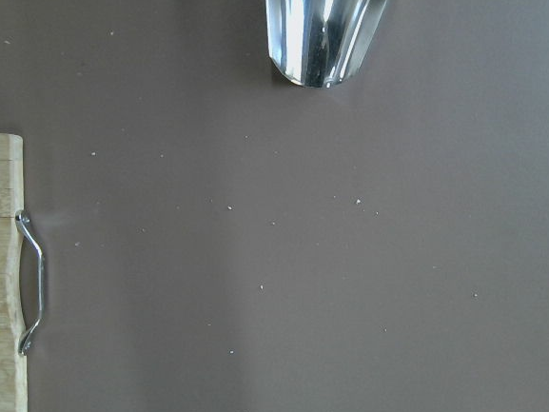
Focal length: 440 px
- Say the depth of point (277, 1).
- 12.6 inches.
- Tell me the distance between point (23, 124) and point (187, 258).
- 6.8 inches.
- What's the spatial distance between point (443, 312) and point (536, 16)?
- 9.7 inches.
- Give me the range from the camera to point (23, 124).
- 14.1 inches.
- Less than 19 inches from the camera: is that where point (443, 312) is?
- Yes.
